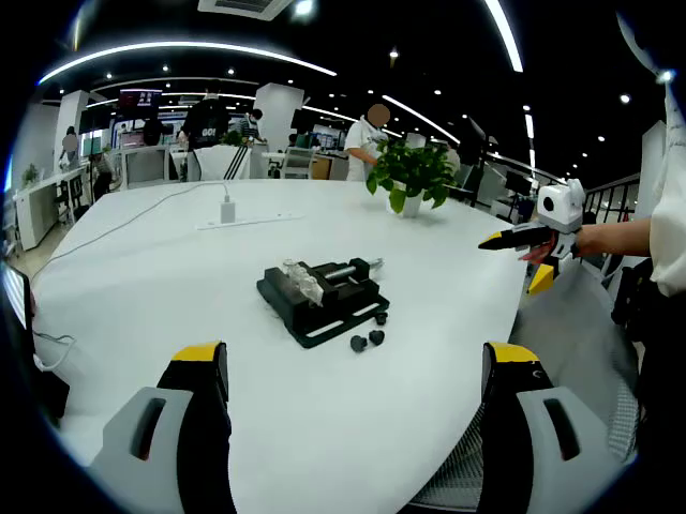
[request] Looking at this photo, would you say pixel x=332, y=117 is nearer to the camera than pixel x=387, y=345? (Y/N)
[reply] N
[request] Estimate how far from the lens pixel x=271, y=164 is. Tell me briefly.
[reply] That's 125.6 inches.
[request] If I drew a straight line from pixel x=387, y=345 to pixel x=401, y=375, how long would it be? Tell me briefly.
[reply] Roughly 1.9 inches in a straight line.
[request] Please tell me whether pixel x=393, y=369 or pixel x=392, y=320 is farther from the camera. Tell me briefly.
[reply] Pixel x=392, y=320.
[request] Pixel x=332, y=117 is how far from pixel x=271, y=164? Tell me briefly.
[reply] It comes to 121.8 inches.
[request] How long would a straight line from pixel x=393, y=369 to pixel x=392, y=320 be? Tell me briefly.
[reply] That's roughly 3.5 inches.
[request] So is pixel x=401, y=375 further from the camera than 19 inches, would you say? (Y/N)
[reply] N
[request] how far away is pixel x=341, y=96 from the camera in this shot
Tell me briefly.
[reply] The camera is 194.6 inches from pixel x=341, y=96.
